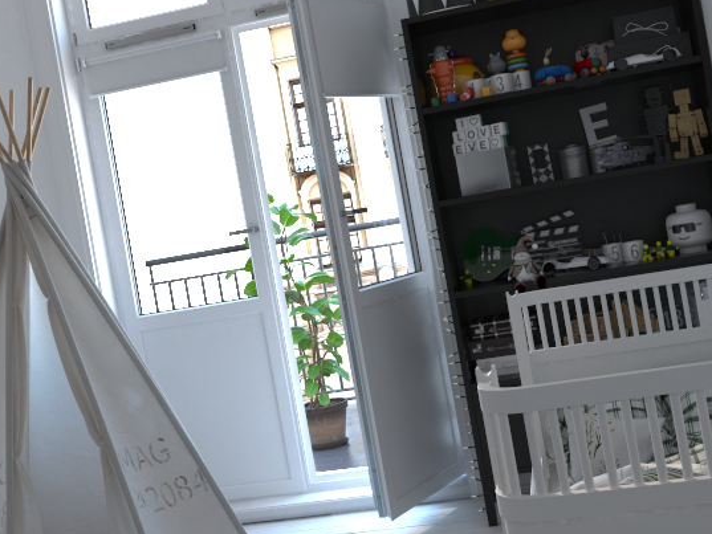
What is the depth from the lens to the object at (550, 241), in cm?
400.1
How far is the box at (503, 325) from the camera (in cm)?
397.3
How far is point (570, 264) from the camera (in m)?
3.817
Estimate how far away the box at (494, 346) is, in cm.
397.6
